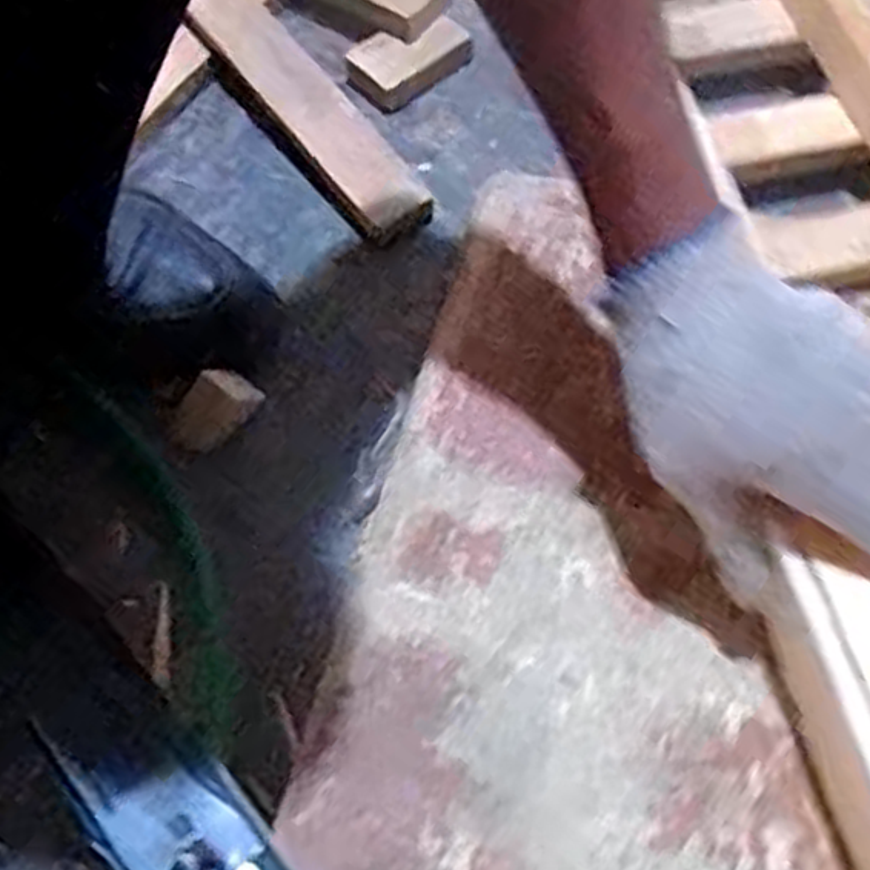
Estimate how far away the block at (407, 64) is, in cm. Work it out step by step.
Opposite edges: (358, 90), (457, 22)
Actual size: about 7.4 cm
Size in the image = sqrt((457 - 358)^2 + (90 - 22)^2) = 120 px
Focal length: about 1110 px
Distance from the camera = focal length * actual size / size in the image = 1110 * 7.4 / 120 = 68.5 cm
